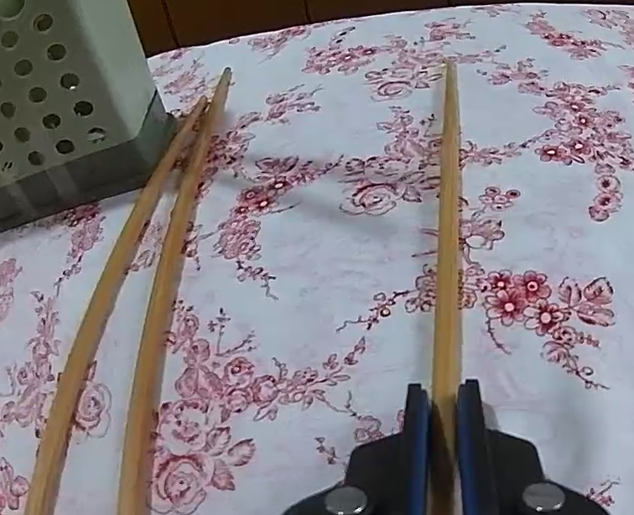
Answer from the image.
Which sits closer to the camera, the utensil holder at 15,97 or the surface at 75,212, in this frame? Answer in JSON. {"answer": "utensil holder at 15,97"}
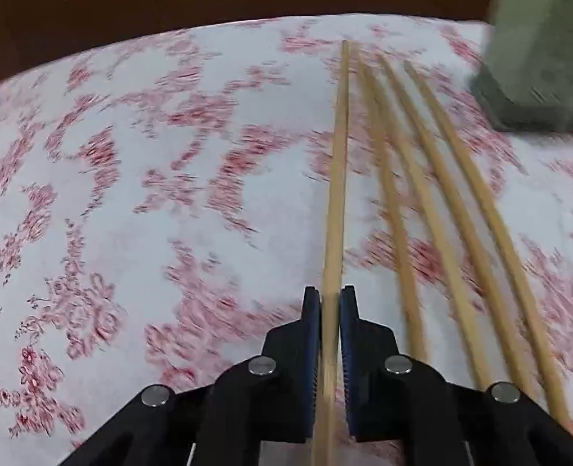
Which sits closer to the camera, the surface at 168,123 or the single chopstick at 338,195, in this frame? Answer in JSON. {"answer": "single chopstick at 338,195"}
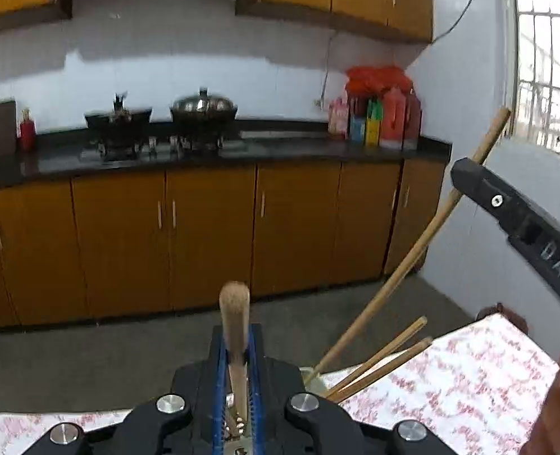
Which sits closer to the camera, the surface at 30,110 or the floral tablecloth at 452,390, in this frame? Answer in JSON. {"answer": "floral tablecloth at 452,390"}
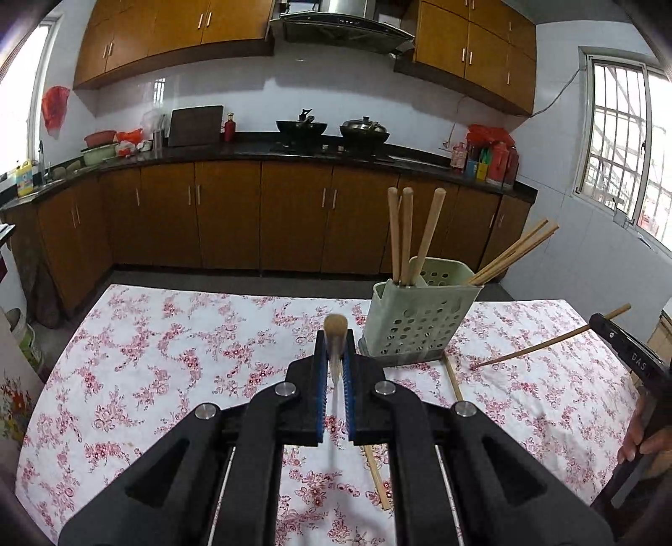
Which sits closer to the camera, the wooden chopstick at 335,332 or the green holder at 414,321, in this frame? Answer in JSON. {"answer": "wooden chopstick"}
